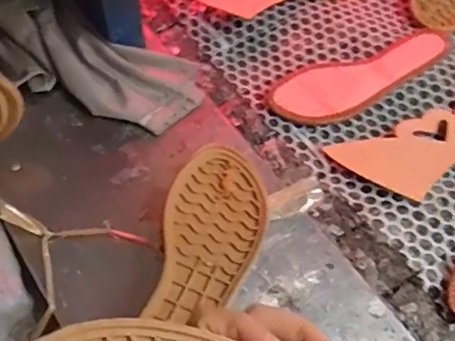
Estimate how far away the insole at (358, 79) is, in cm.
57.1
